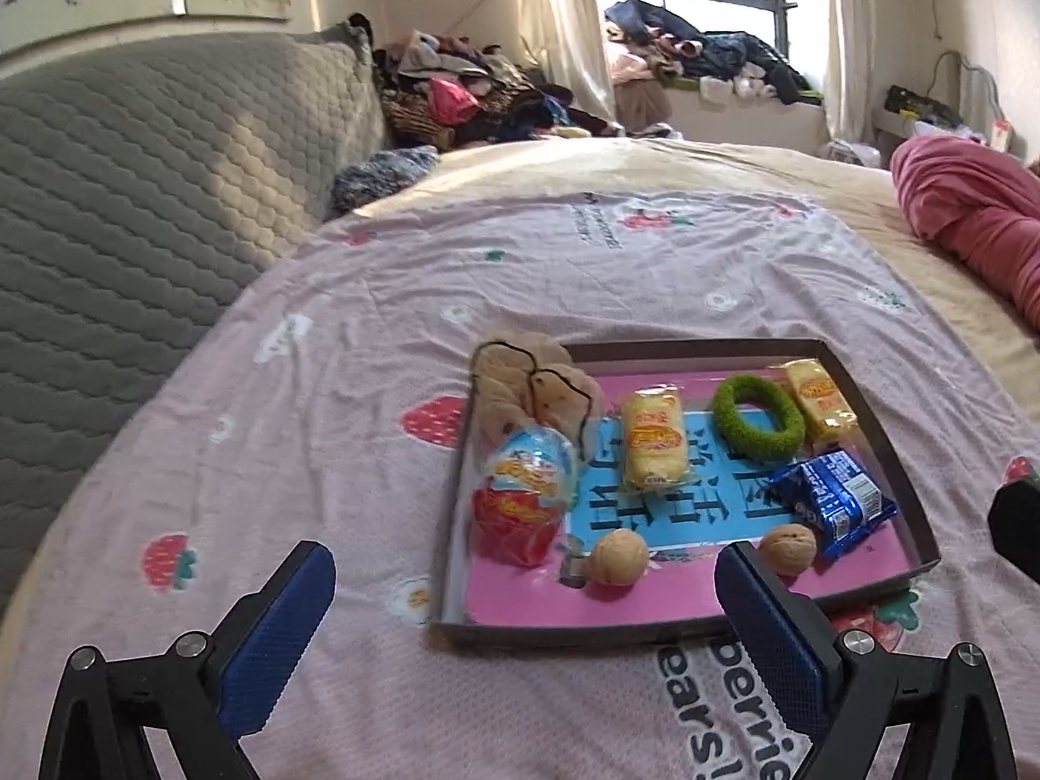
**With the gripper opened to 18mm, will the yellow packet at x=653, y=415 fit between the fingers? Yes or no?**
no

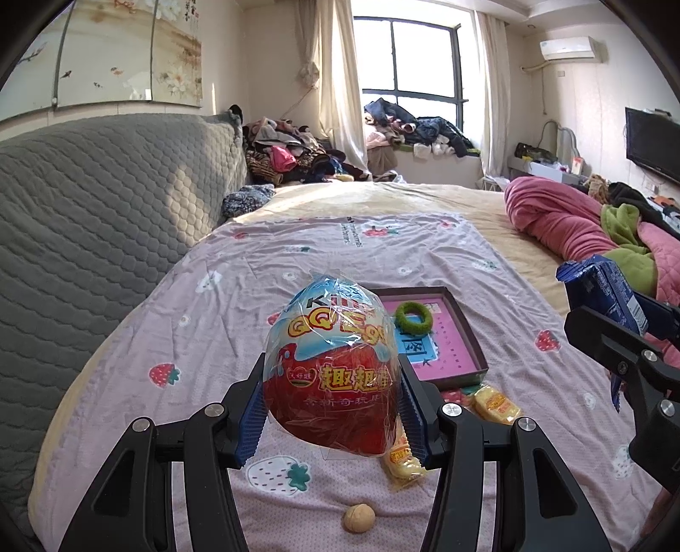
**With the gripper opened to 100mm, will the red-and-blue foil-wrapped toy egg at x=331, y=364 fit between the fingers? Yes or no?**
yes

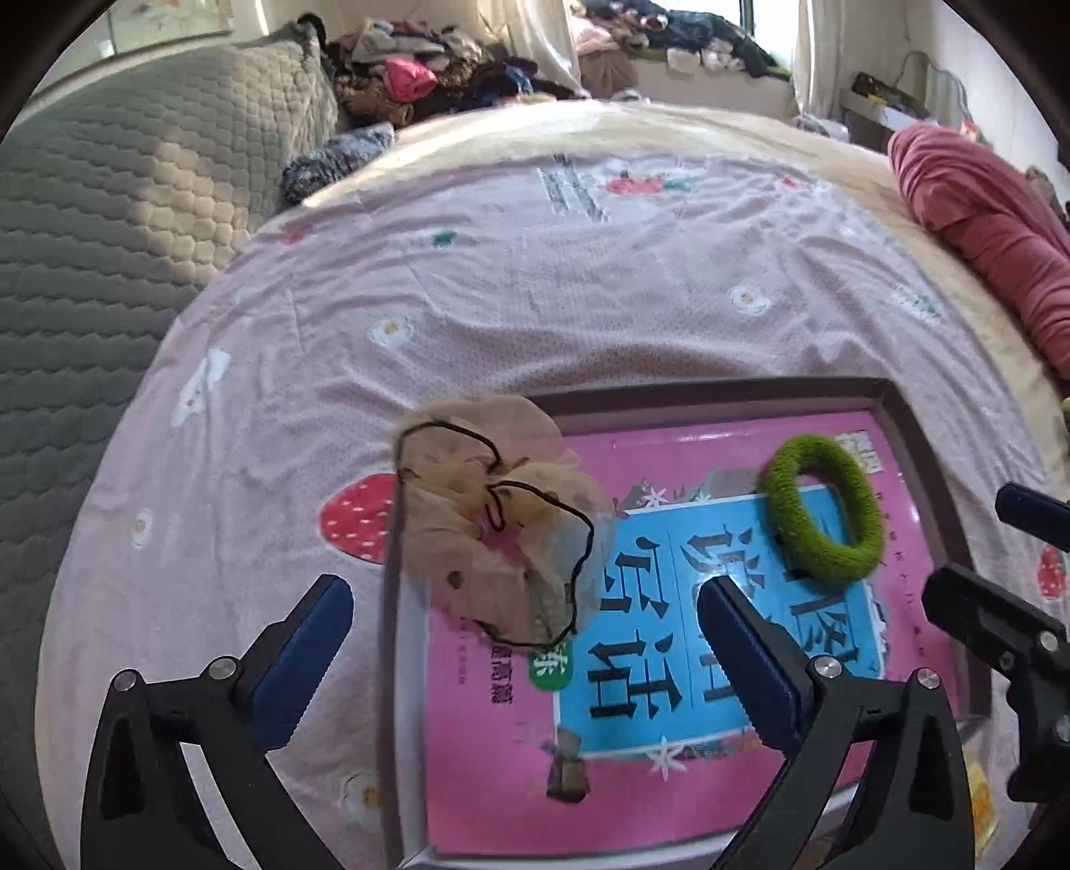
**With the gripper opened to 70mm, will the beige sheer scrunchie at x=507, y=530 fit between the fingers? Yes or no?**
no

